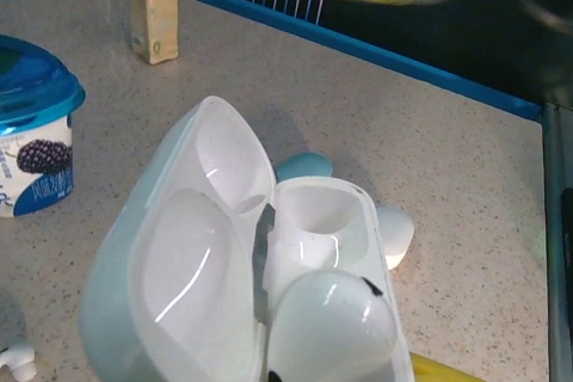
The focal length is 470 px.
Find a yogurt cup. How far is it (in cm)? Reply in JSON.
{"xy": [6, 97], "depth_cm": 29.4}
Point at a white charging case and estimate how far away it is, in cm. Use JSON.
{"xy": [173, 336], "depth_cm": 4.8}
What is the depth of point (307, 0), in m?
0.713
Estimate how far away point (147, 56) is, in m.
0.535
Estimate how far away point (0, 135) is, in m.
0.291
